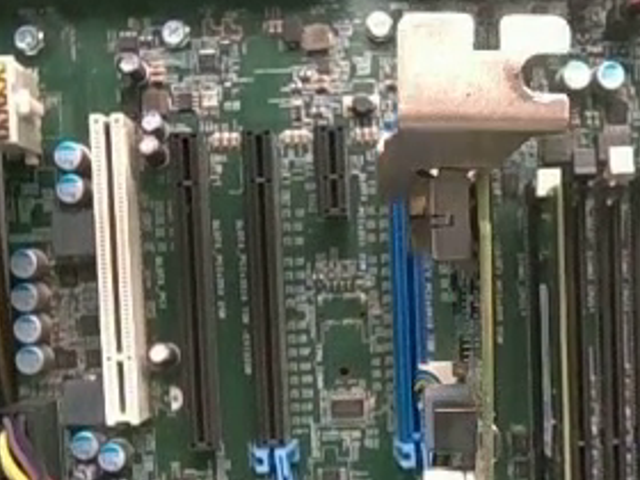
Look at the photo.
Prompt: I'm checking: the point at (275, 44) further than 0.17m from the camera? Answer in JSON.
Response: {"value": true}

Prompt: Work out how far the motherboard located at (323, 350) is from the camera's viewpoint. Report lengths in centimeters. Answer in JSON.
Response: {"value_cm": 26.3}

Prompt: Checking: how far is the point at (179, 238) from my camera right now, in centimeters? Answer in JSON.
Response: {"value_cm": 26.4}

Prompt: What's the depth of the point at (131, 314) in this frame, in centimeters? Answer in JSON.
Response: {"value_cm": 25.3}

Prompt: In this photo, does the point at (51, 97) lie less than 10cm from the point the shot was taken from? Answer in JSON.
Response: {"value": false}

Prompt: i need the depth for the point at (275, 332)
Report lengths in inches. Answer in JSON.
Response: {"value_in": 10.3}

